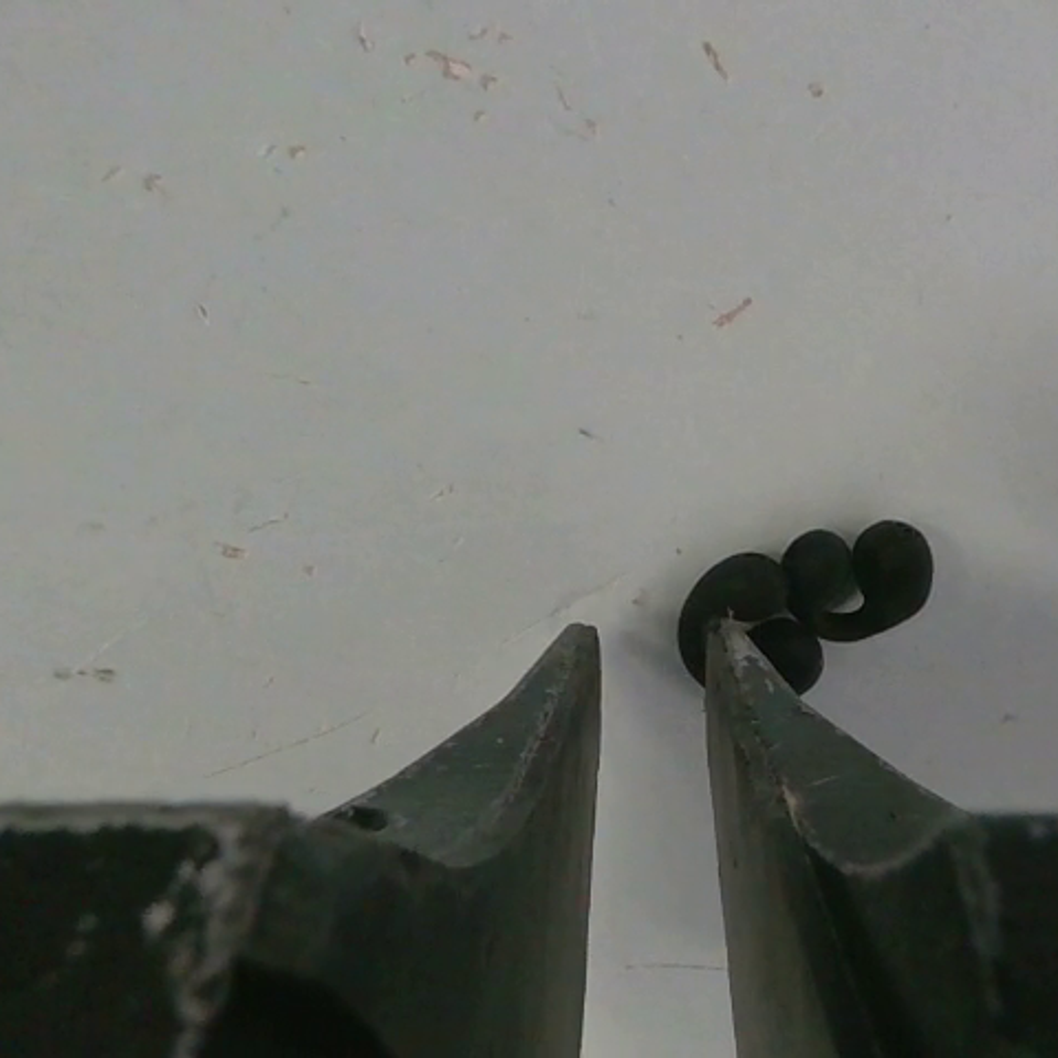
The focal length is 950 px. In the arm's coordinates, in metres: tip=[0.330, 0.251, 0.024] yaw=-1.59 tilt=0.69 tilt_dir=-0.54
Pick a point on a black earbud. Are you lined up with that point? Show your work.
Black earbud: pixel (785, 596)
Going straight down, the gripper lands at: (622, 614)
Error right in the image ≈ 0.027 m
Error up in the image ≈ 0.003 m
Image right, in the arm's axes = (cos(yaw), sin(yaw)) = (cos(-1.59), sin(-1.59)) = (-0.019, -1.000)
Image up, in the arm's axes = (-sin(yaw), cos(yaw)) = (1.000, -0.019)
Move = error right * image right + error up * image up = 0.027 * (-0.019, -1.000) + 0.003 * (1.000, -0.019) = (0.002, -0.027) m
Goal = tip + move = (0.330, 0.251) + (0.002, -0.027) = (0.332, 0.224) m
Length of the move = sqrt(0.002^2 + (-0.027)^2) = 0.027 m
Lined up (within 0.02 m)? 0.027 >= 0.02, so no
